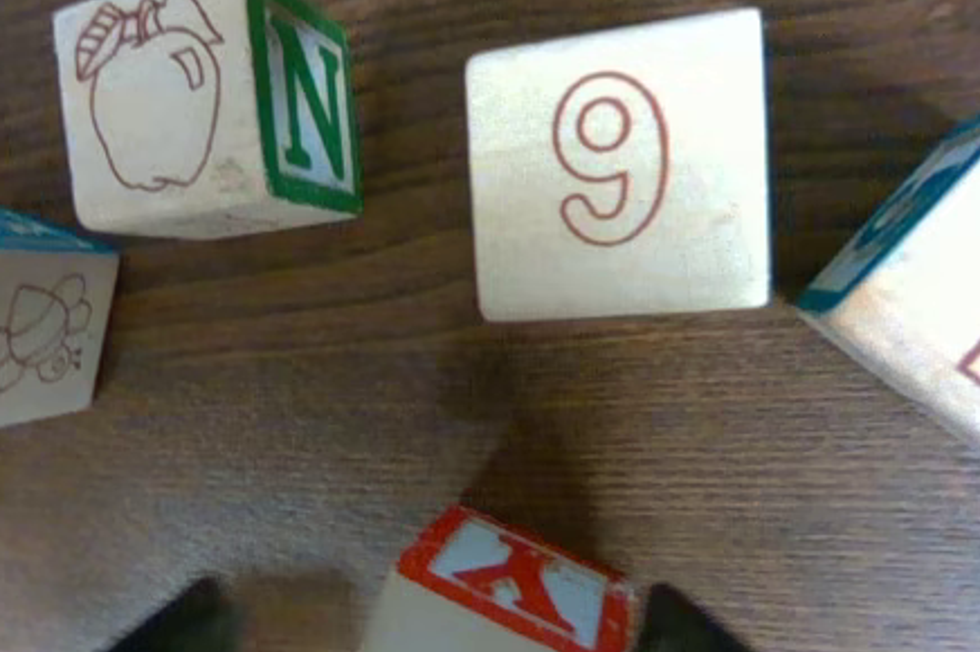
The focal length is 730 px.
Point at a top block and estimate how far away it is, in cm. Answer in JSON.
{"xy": [203, 61], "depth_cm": 9.4}
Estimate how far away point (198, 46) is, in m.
0.09
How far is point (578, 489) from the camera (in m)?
0.11
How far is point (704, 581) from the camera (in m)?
0.11
